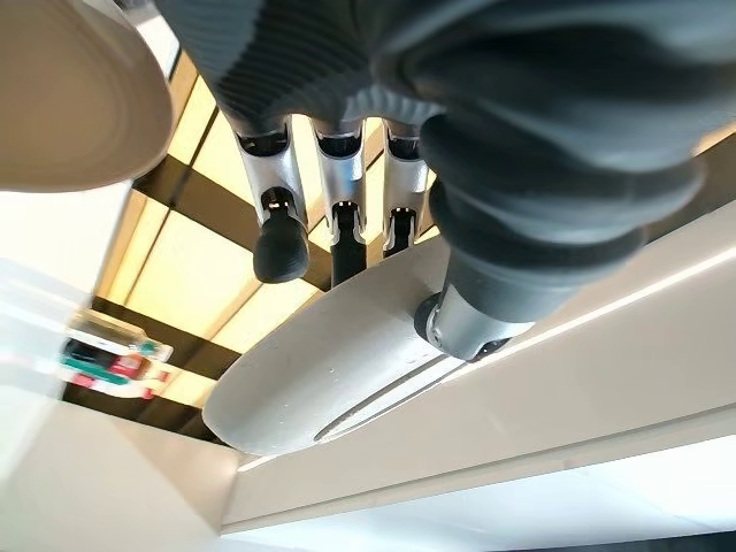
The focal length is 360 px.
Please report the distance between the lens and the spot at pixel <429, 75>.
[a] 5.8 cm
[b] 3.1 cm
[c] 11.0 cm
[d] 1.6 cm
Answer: [a]
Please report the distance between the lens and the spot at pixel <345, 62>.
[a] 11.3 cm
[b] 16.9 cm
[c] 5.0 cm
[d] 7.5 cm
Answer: [d]
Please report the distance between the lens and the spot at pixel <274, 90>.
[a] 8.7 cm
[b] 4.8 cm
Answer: [a]
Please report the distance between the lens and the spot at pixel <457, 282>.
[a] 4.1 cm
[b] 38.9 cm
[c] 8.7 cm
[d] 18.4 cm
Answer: [c]
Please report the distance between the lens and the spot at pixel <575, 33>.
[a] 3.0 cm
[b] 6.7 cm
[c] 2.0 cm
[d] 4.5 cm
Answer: [d]
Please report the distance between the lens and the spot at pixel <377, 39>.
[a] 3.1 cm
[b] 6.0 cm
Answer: [b]
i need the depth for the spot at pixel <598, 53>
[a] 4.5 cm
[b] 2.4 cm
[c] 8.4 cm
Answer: [a]
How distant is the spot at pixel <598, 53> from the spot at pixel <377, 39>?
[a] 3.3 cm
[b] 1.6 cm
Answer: [a]
